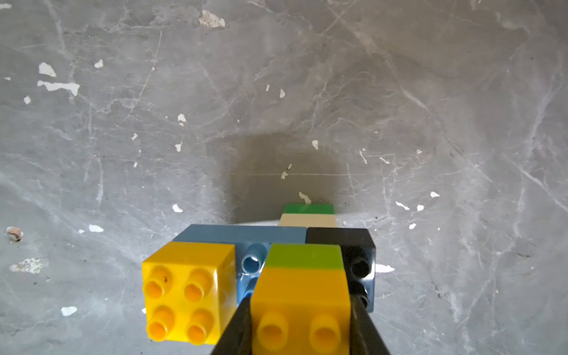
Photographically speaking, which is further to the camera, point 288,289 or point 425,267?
point 425,267

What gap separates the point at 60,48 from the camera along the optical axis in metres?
0.157

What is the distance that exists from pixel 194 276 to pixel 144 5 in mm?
150

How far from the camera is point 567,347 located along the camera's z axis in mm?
206

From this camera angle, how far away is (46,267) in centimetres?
18.3

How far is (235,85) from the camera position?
163 mm

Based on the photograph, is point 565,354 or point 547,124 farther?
point 565,354

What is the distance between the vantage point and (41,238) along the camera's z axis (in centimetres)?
17.9

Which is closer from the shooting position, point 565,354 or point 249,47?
point 249,47

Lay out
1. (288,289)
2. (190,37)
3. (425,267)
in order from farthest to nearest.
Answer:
(425,267), (190,37), (288,289)

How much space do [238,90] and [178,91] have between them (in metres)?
0.038

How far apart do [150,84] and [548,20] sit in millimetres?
264

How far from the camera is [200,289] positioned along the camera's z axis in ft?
0.320

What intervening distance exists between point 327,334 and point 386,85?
5.67 inches

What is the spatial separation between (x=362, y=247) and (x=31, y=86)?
0.209 meters

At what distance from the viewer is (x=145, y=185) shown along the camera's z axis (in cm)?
17.4

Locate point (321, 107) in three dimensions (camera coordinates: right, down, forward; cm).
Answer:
(2.5, -4.3, 16.6)

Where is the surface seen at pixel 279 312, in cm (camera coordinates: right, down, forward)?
(-0.1, 3.6, 7.5)

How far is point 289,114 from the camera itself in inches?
6.56

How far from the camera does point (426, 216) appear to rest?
0.182m

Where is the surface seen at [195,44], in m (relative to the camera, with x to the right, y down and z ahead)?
(-0.055, -0.077, 0.158)

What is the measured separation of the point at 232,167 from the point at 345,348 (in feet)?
0.399

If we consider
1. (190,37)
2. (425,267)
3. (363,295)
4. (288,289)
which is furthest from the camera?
(425,267)
